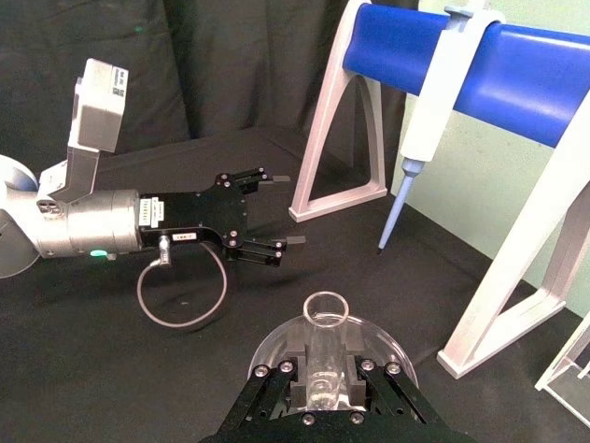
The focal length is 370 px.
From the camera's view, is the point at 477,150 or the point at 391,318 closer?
the point at 391,318

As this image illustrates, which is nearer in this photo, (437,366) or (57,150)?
(437,366)

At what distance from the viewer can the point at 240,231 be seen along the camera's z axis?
0.34 meters

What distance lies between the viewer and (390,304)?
40.6 cm

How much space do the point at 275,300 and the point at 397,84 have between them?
26.0 cm

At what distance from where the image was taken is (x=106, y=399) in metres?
0.31

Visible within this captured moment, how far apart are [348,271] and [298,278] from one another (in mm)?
63

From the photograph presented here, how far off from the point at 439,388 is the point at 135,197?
0.32 metres

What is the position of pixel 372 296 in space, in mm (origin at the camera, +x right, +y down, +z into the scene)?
(87, 85, 415)

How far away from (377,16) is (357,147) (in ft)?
1.70

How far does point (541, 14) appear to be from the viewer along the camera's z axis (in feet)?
1.93

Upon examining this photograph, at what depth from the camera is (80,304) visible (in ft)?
1.30

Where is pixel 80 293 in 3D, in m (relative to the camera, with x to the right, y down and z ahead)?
(-0.240, 0.081, 0.409)

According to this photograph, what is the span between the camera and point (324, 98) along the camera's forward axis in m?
0.45

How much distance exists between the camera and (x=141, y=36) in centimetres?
60.7

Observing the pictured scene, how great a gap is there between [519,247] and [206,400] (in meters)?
0.28

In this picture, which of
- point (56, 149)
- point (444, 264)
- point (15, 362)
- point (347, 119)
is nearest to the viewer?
point (15, 362)

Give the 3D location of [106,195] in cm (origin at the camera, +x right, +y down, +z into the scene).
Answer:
(-16.3, -2.2, 31.7)

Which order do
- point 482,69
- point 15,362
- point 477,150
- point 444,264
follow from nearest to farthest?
point 482,69
point 15,362
point 444,264
point 477,150

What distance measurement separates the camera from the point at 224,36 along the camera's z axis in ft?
2.24

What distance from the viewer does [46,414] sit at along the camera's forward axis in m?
0.30

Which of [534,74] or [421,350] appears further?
[421,350]

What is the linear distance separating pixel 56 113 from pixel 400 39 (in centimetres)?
56.6
